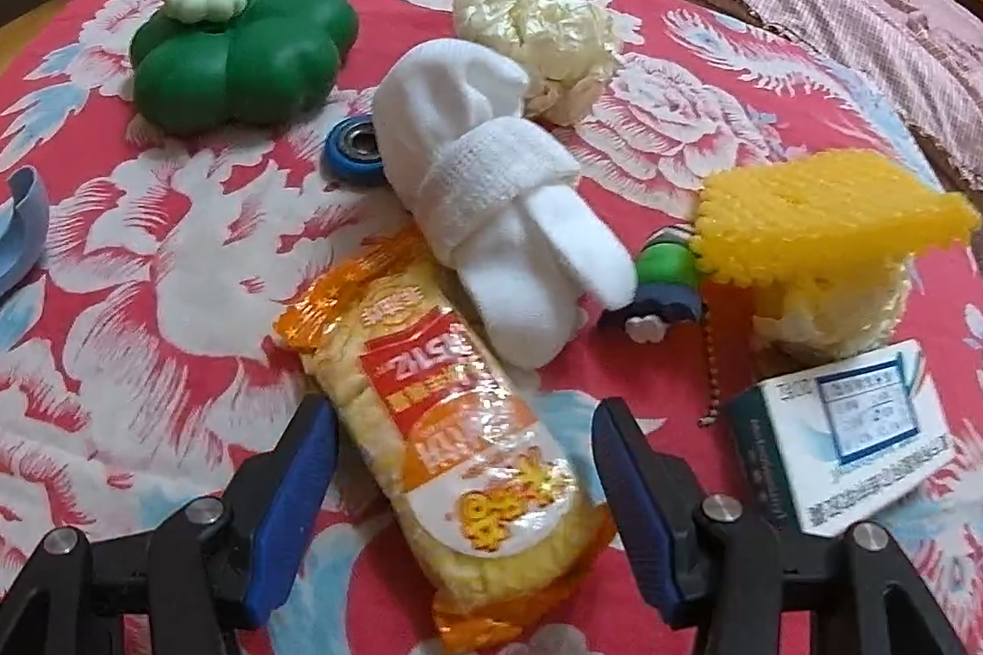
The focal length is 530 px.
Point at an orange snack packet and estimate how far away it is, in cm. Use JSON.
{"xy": [504, 530], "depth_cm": 9.6}
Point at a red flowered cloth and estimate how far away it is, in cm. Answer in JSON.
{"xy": [115, 390], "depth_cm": 11.9}
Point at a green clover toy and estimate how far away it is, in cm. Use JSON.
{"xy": [250, 47], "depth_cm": 16.3}
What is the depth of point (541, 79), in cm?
16.7
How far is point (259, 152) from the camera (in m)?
0.171
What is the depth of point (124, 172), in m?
0.158
